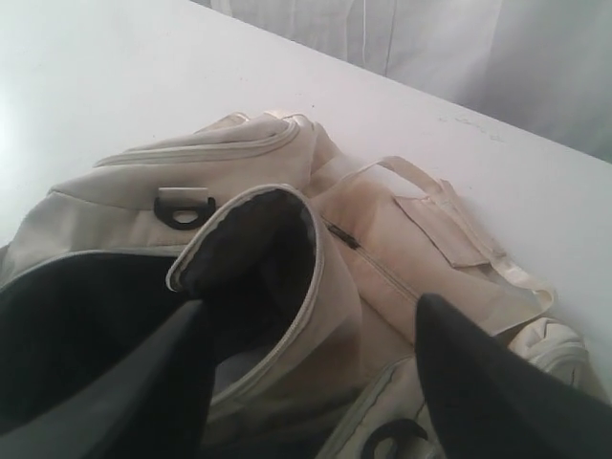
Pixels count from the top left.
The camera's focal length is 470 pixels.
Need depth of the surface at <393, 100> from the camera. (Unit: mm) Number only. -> 682
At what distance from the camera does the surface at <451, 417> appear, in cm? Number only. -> 9.7
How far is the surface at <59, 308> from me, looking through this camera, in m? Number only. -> 0.385
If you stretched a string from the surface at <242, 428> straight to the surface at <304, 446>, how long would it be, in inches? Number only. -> 2.0
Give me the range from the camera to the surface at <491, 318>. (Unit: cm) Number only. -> 42.0
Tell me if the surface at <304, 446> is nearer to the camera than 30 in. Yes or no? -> Yes
